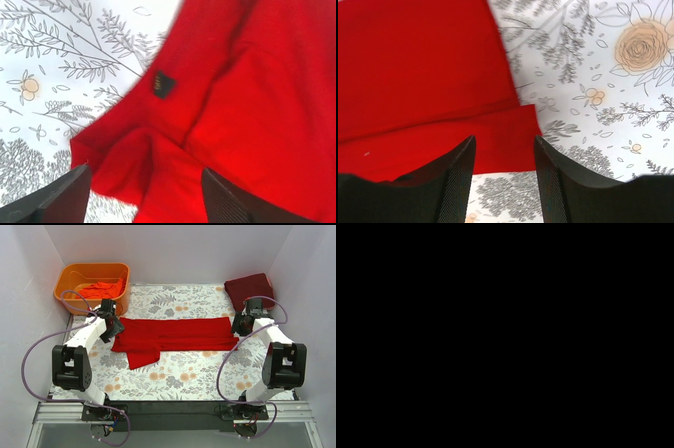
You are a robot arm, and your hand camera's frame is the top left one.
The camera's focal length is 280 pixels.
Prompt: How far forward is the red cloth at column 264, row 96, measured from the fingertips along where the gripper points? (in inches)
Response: 2.7 inches

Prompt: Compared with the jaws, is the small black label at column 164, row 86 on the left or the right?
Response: right

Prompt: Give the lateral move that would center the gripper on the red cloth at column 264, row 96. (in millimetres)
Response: right by 86 millimetres

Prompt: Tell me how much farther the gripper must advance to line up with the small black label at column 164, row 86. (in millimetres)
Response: 71 millimetres

